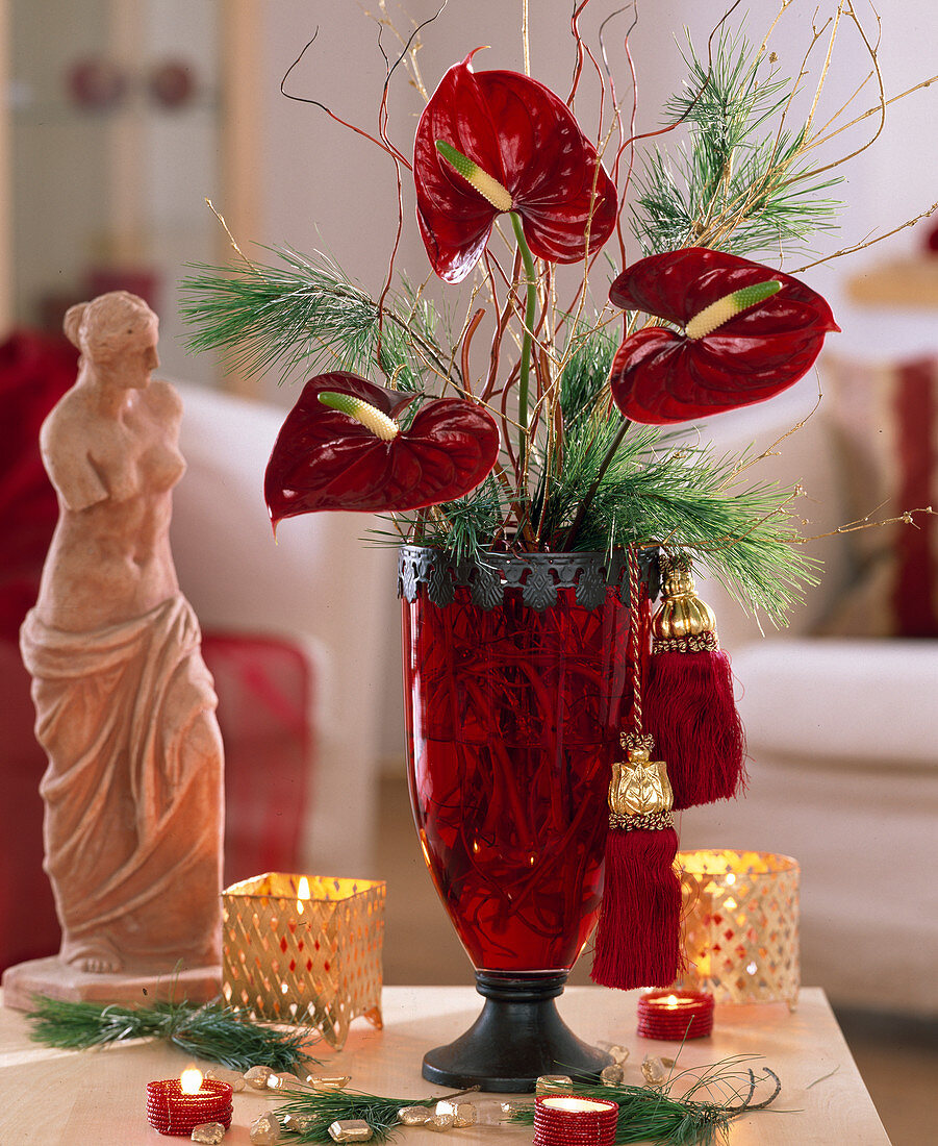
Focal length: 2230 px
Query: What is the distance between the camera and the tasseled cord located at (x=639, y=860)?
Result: 117.5cm.
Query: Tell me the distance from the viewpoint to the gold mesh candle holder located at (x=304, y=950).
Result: I'd estimate 130.0cm.
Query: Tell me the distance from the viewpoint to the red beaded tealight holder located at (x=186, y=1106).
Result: 115.1cm.
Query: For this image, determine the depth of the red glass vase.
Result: Estimated at 118.8cm.
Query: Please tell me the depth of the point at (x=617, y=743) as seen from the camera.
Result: It's about 120.5cm away.
